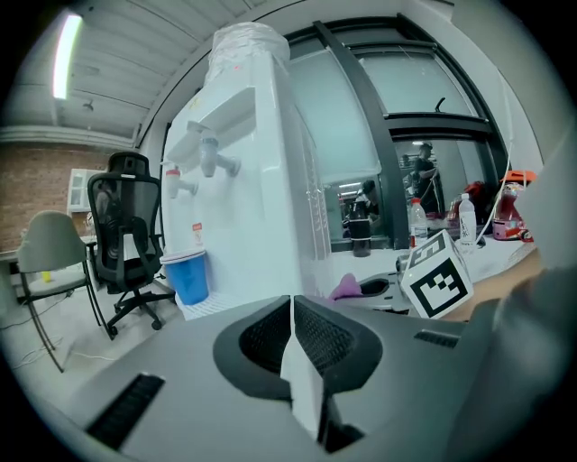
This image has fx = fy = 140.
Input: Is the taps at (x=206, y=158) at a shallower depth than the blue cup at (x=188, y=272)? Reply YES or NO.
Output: YES
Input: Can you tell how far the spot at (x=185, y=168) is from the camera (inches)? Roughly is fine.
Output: roughly 9in
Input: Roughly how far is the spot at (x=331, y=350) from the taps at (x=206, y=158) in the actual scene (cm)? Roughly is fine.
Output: roughly 20cm
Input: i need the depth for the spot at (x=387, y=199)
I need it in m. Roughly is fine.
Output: roughly 0.59m
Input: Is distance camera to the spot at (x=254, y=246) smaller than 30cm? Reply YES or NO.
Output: YES
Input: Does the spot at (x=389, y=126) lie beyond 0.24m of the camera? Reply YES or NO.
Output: YES
